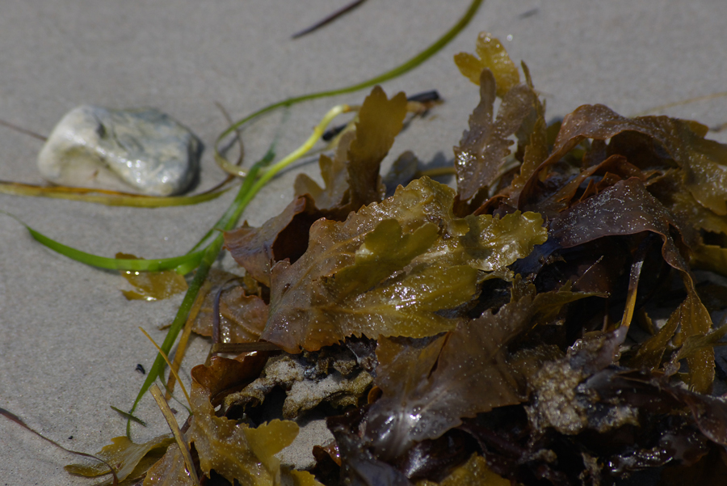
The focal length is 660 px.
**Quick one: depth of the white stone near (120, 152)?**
I'd estimate 0.245 m.

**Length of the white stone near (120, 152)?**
0.058 m end to end.

